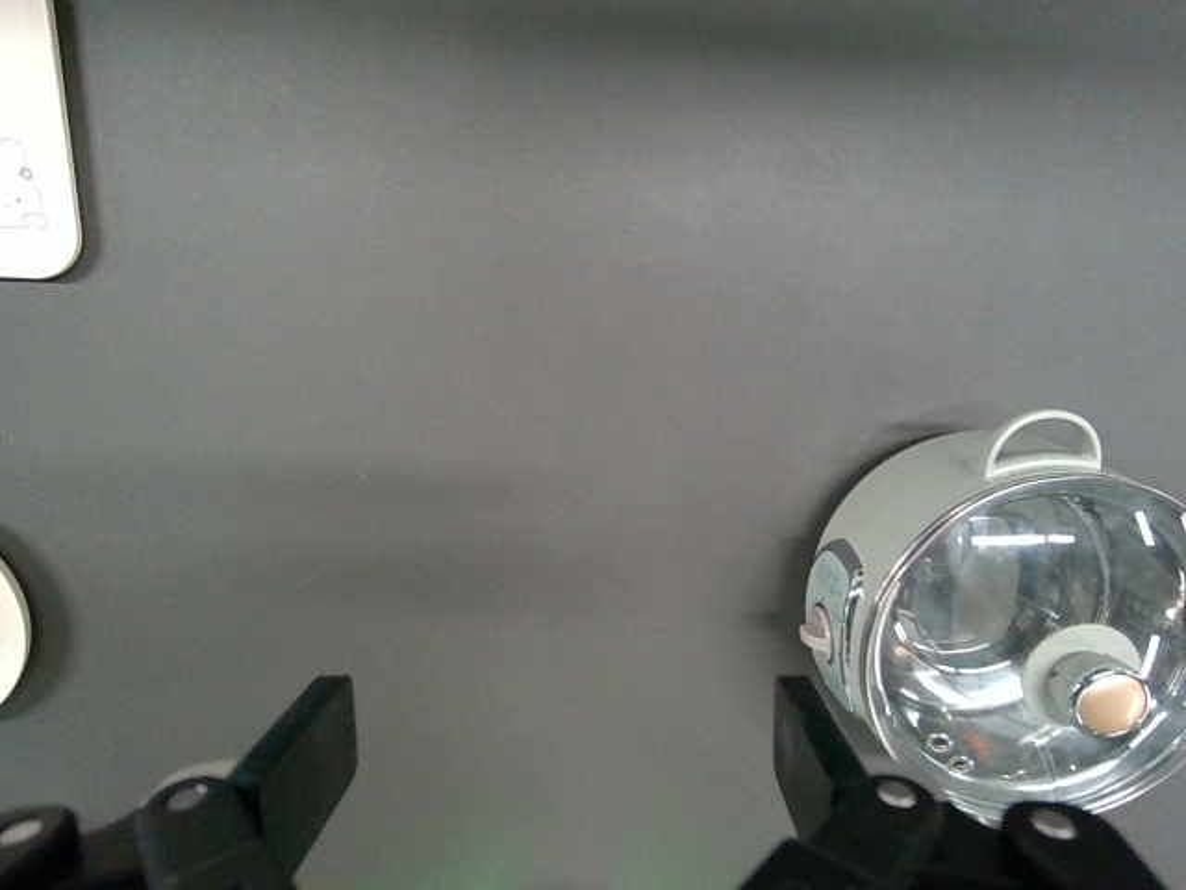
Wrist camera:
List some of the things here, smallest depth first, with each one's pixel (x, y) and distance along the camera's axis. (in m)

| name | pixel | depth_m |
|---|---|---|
| white round object | [1109, 642] | 0.451 |
| white electric cooking pot | [1003, 609] | 0.524 |
| white round object | [15, 620] | 0.568 |

